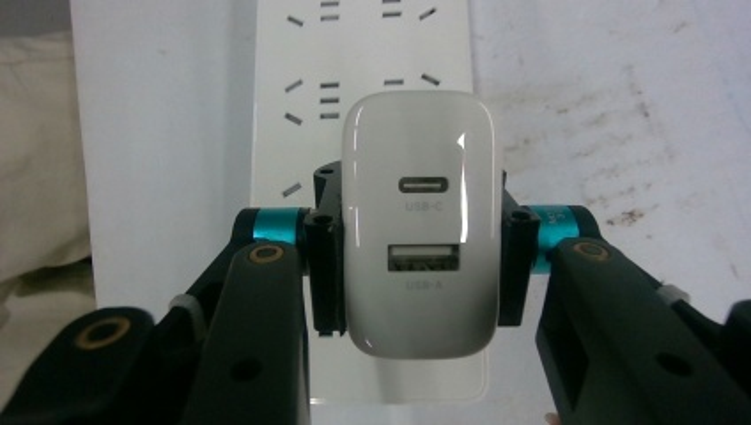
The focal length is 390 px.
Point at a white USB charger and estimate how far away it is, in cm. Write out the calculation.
Position in the image: (420, 232)
Opposite edges: (421, 91), (421, 358)
Size in pixels = 358 - 91 = 267 px
Physical size ≈ 6.1 cm
Distance = focal length * physical size / size in pixels = 390 * 6.1 / 267 = 8.9 cm
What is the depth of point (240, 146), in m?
0.181
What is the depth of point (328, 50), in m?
0.153
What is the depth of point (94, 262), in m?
0.177
